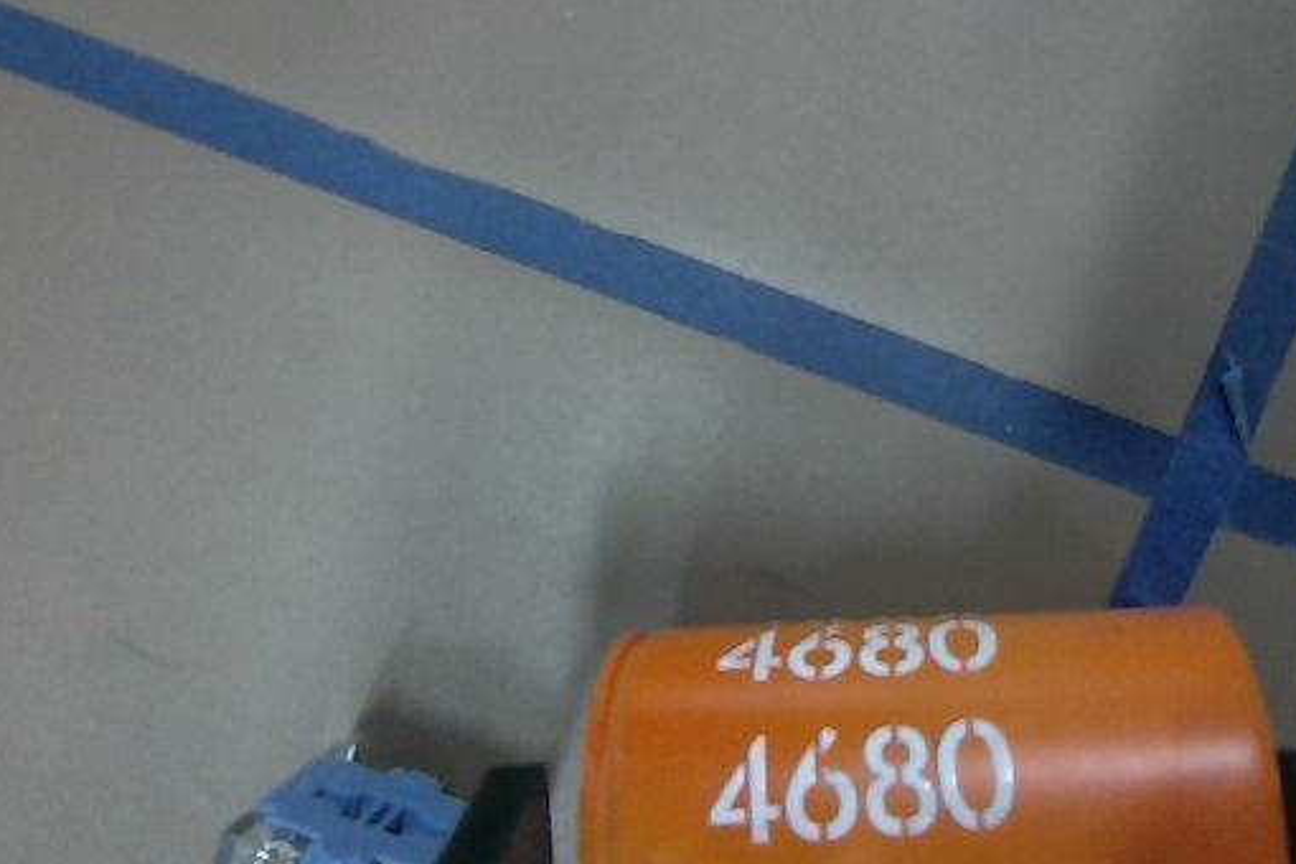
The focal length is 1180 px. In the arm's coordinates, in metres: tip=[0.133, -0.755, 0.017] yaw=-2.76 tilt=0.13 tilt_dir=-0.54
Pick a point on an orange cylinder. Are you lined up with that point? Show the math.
Orange cylinder: at (933, 791)
Spot straight below the gripper: (898, 785)
Offset right in the image ≈ 0.004 m
Offset up in the image ≈ 0.011 m
Image right, in the arm's axes = (cos(yaw), sin(yaw)) = (cos(-2.76), sin(-2.76)) = (-0.928, -0.372)
Image up, in the arm's axes = (-sin(yaw), cos(yaw)) = (0.372, -0.928)
Move = offset right × image right + offset up × image up = 0.004 × (-0.928, -0.372) + 0.011 × (0.372, -0.928) = (0.000, -0.012) m
Target = tip + move = (0.133, -0.755) + (0.000, -0.012) = (0.133, -0.767) m
Length of the move = √(0.000² + (-0.012)²) = 0.012 m
Lined up (within 0.02 m)? 0.012 < 0.02, so yes
